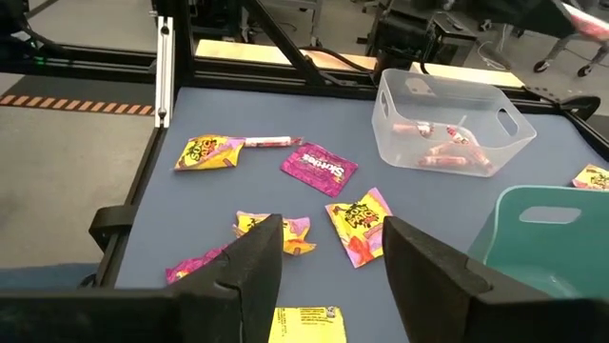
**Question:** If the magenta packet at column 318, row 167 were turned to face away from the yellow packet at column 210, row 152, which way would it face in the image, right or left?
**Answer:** right

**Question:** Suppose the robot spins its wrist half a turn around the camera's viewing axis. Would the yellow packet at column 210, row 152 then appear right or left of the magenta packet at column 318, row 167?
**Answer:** right

